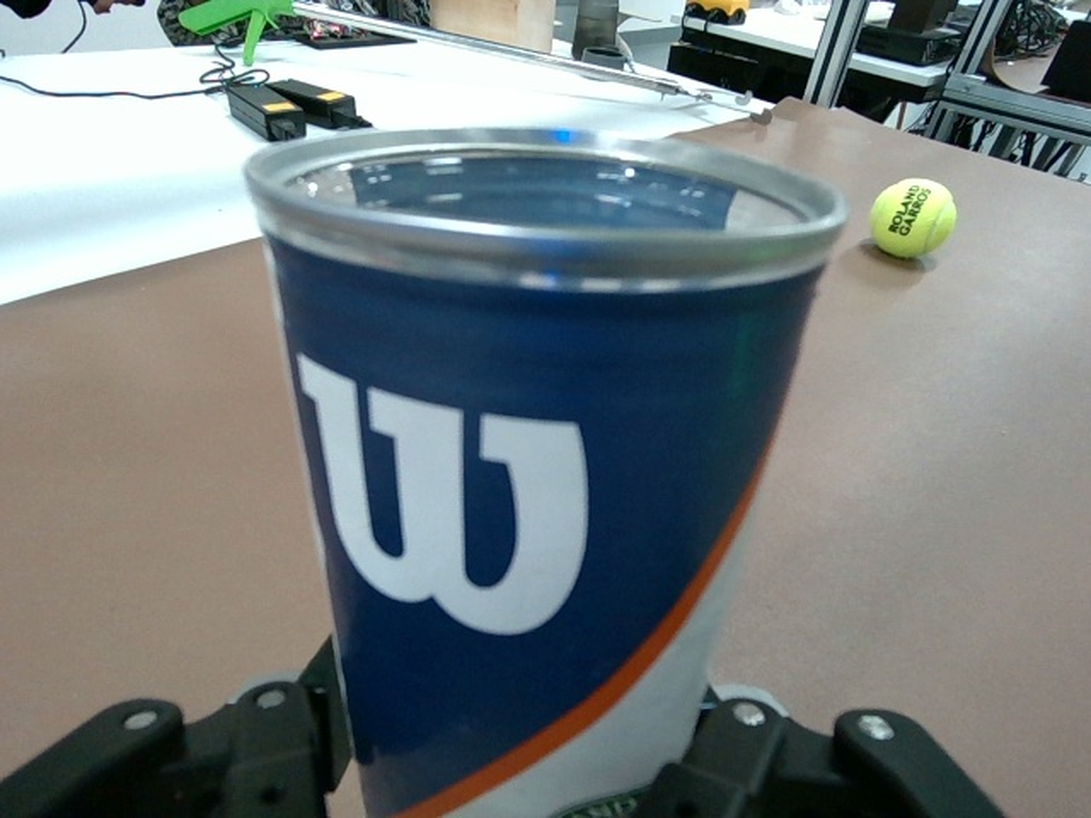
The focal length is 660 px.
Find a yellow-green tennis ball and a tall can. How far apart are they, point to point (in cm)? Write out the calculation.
Yellow-green tennis ball: pixel (914, 213), depth ≈ 57.3 cm
Tall can: pixel (542, 324), depth ≈ 7.1 cm
Offset in the image plane ≈ 36.0 cm
Depth offset = 57.3 - 7.1 = 50.2 cm
Distance = √(offset in the image plane² + depth offset²) = √(36.0² + 50.2²) = 61.8 cm
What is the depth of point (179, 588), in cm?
26.5
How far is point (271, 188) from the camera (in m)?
0.07
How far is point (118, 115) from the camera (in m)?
0.70
